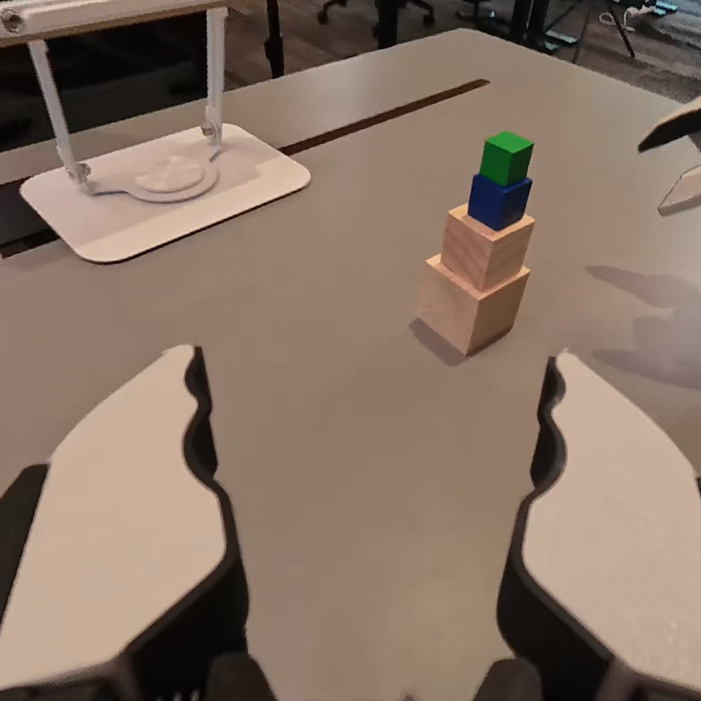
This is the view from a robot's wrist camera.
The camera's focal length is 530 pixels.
Would you say the surface at 353,28 lies more than 6000 millimetres from where the camera is? (yes/no)
No
Nearer to camera: the surface at 149,9, or the surface at 185,27? Reply in plain English.
The surface at 149,9, I think.
Pick the nearer of the surface at 385,8 and the surface at 559,619. Reply in plain English.
Closer: the surface at 559,619
Is the surface at 441,455 less than 400 millimetres away from where the picture was taken? (yes/no)
Yes
Determine the distance from the surface at 185,27 to the surface at 441,455. Measure in millimeters. Reply in plain English.
Somewhere around 1140 millimetres.
What depth would a depth sensor at the camera report for the surface at 453,322? Measure in millimeters. Reply in plain English.
Looks like 364 millimetres.
If you stretched a string from the surface at 453,322 straight to the surface at 559,619, how long would it be? Measure in millimeters. Reply in plain English.
Around 310 millimetres, point to point.
